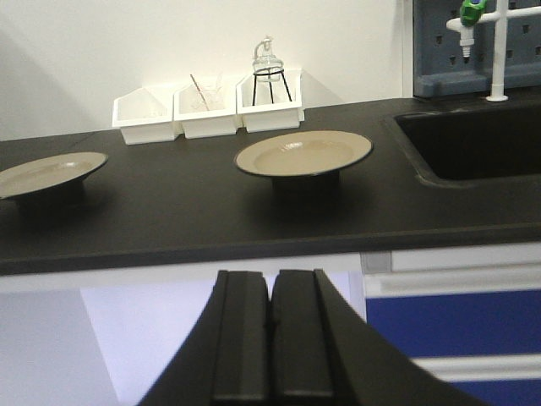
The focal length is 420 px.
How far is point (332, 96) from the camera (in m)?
1.183
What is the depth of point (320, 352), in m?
0.089
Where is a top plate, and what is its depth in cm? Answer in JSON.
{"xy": [308, 152], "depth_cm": 70.3}
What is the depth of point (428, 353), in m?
0.587
